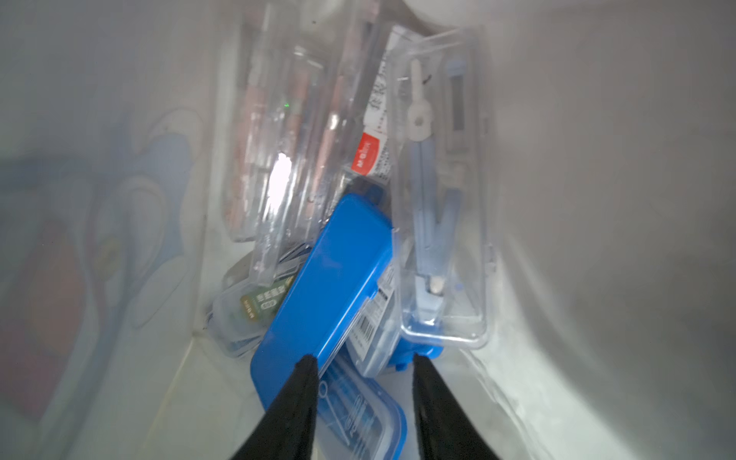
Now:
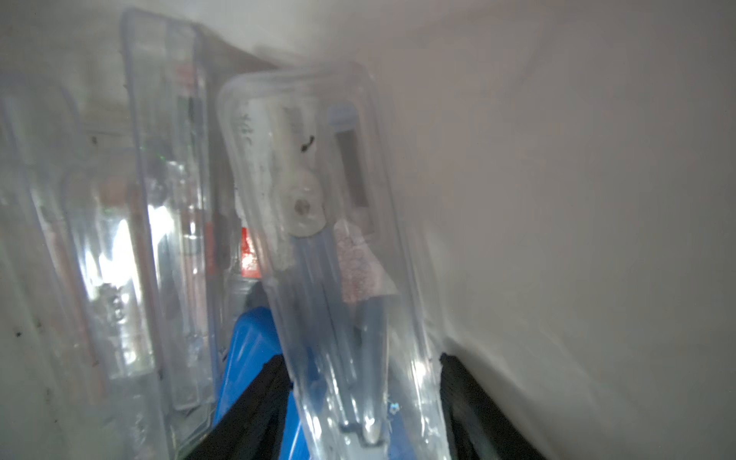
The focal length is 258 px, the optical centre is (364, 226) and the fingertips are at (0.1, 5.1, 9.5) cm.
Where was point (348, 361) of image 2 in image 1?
[429, 231]
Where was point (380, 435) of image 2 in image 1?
[441, 289]
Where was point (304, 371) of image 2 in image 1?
[405, 228]
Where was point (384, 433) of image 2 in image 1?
[445, 289]
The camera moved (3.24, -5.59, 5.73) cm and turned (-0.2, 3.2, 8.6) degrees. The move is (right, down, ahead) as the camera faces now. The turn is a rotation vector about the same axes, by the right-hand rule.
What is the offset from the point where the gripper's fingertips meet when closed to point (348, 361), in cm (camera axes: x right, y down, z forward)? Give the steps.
Same point in image 1: (429, 231)
Lens distortion: small
Corrected for the turn = (429, 231) rotated by (0.2, -3.2, -8.6) degrees = (414, 221)
Disparity in y = 221 - 361 = -140 px
Pixels from centre = 221 - 226 = -5 px
Depth = (focal length * move down - pixels from centre * move ahead) / disparity = (258 * (-5.59) - (-5) * 5.73) / (-140) = (-1442.22 - (-28.65)) / (-140) = -1413.57 / (-140) = 10.1 cm
Right of the camera ~ -0.6 cm
Down from the camera ~ 5.0 cm
Offset = (right, down, depth) - fingertips = (-0.6, 5.0, 10.1) - (0.1, 5.1, 9.5) = (-0.7, -0.1, 0.6) cm
Is that point where the fingertips would close? maybe
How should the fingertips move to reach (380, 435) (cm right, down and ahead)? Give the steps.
Same point in image 1: (441, 289)
Lens distortion: small
Corrected for the turn = (441, 289) rotated by (0.2, -3.2, -8.6) degrees = (434, 276)
Disparity in y = 276 - 435 = -159 px
Pixels from centre = 276 - 226 = 50 px
Depth = (focal length * move down - pixels from centre * move ahead) / disparity = (258 * (-5.59) - 50 * 5.73) / (-159) = (-1442.22 - 286.5) / (-159) = -1728.72 / (-159) = 10.9 cm
Right of the camera ~ 0.6 cm
Down from the camera ~ 8.3 cm
Offset = (right, down, depth) - fingertips = (0.6, 8.3, 10.9) - (0.1, 5.1, 9.5) = (0.5, 3.2, 1.4) cm
Is that point where the fingertips would close? no
